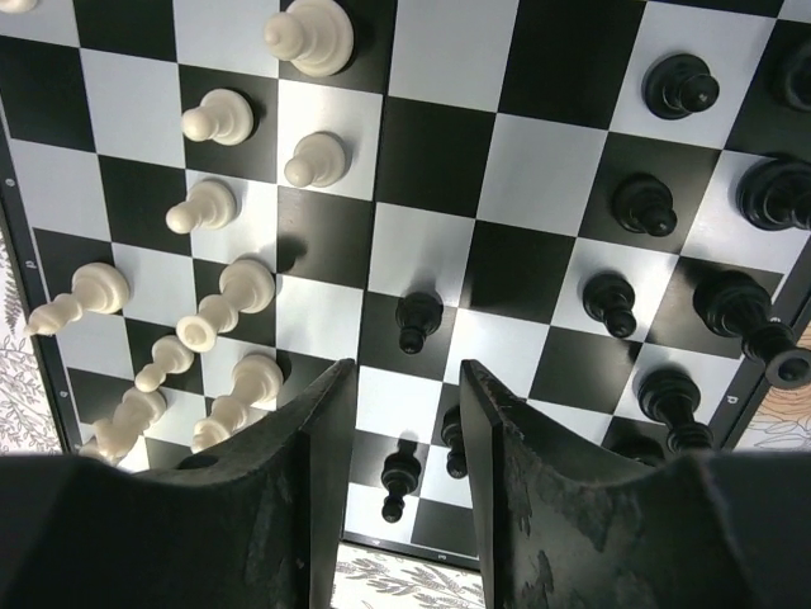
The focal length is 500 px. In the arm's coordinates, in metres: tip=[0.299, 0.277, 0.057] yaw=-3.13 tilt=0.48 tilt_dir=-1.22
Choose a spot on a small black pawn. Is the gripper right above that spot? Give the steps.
Small black pawn: at (679, 88)
Going straight down, the gripper lands at: (409, 362)
Offset right in the picture ≈ 0.066 m
Offset up in the picture ≈ 0.079 m
Picture right, in the arm's axes = (cos(yaw), sin(yaw)) = (cos(-3.13), sin(-3.13)) = (-1.000, -0.012)
Picture up, in the arm's axes = (-sin(yaw), cos(yaw)) = (0.012, -1.000)
Move = offset right * picture right + offset up * picture up = 0.066 * (-1.000, -0.012) + 0.079 * (0.012, -1.000) = (-0.065, -0.080) m
New position = tip + move = (0.299, 0.277) + (-0.065, -0.080) = (0.234, 0.197) m
Length of the move = sqrt((-0.065)^2 + (-0.080)^2) = 0.103 m
Lined up (within 0.02 m)? 0.103 >= 0.02, so no
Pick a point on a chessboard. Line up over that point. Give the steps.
Chessboard: at (491, 121)
Going straight down, the gripper lands at: (409, 362)
Offset right in the picture ≈ 0.021 m
Offset up in the picture ≈ 0.070 m
Picture right, in the arm's axes = (cos(yaw), sin(yaw)) = (cos(-3.13), sin(-3.13)) = (-1.000, -0.012)
Picture up, in the arm's axes = (-sin(yaw), cos(yaw)) = (0.012, -1.000)
Move = offset right * picture right + offset up * picture up = 0.021 * (-1.000, -0.012) + 0.070 * (0.012, -1.000) = (-0.020, -0.070) m
New position = tip + move = (0.299, 0.277) + (-0.020, -0.070) = (0.279, 0.207) m
Length of the move = sqrt((-0.020)^2 + (-0.070)^2) = 0.073 m
Lined up before the move (within 0.02 m)? 0.073 >= 0.02, so no
